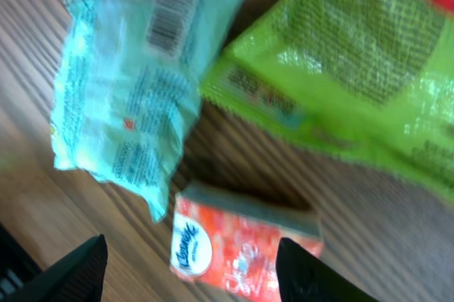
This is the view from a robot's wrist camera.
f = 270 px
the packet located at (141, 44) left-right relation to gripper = left
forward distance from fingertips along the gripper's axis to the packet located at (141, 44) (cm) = 5.8
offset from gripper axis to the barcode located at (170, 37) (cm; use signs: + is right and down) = -0.9, -6.6
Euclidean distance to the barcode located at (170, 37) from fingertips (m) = 0.088
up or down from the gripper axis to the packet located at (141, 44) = up
